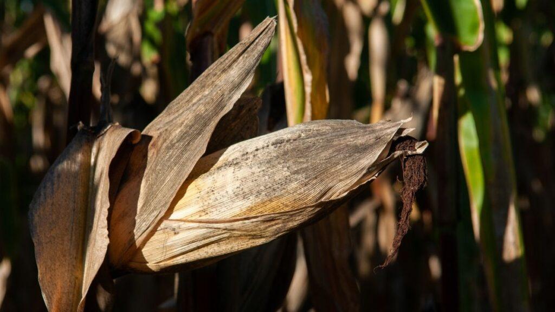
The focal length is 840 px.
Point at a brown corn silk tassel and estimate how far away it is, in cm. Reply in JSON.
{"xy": [408, 189], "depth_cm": 62.6}
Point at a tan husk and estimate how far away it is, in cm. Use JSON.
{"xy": [264, 189], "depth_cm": 60.5}
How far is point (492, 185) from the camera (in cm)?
81.3
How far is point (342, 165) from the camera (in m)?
0.603
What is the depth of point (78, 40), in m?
0.683
